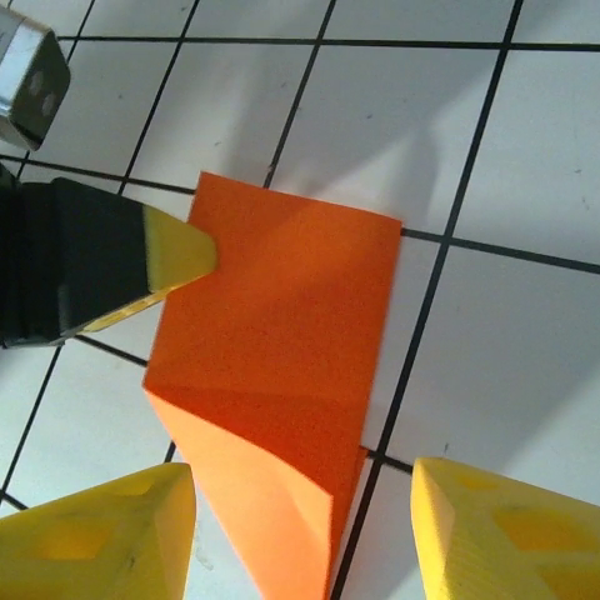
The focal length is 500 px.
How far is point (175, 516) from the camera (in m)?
0.08
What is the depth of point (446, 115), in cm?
23.6
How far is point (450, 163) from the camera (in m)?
0.23
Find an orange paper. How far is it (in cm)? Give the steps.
Pixel: (266, 353)
Edges: (226, 532), (305, 199)
Span in pixels = sqrt((305 - 226)^2 + (532 - 199)^2) = 342 px
Physical span ≈ 14.8 cm
Depth = focal length * physical span / span in pixels = 500 * 14.8 / 342 = 21.6 cm
